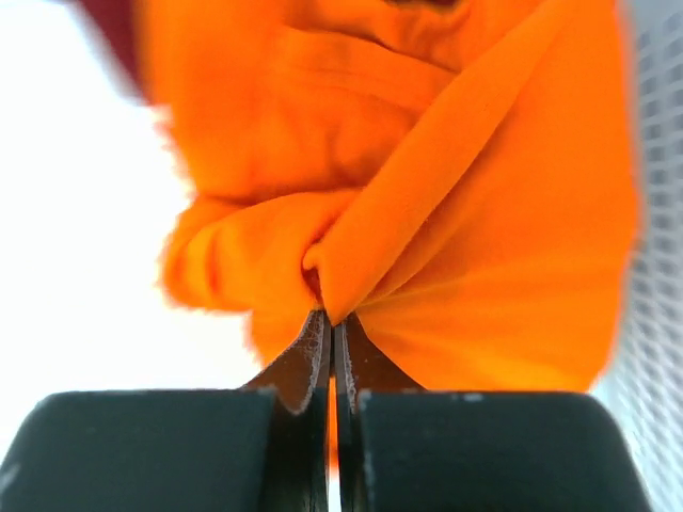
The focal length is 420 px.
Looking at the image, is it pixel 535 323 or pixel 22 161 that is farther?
pixel 22 161

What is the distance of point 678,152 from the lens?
0.176 meters

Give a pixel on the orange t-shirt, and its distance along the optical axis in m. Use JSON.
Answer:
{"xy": [448, 213], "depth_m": 0.178}

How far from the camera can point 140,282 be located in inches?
11.49

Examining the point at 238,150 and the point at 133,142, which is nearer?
the point at 238,150

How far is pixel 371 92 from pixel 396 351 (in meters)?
0.113

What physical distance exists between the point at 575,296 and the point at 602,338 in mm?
26

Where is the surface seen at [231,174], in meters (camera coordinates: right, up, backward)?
(-0.047, 0.036, -0.181)

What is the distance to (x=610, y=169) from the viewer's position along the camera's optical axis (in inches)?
7.20

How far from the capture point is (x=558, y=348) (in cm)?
18.9

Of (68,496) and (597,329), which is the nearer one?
(68,496)

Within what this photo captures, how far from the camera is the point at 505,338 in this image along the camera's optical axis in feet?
0.605

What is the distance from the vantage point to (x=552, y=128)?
0.180m

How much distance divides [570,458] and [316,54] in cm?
17.9

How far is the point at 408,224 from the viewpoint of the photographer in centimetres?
15.5

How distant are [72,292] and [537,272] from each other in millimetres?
305

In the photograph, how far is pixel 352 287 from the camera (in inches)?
5.57

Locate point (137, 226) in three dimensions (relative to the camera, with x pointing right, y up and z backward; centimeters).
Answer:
(-14.3, 2.1, -29.2)
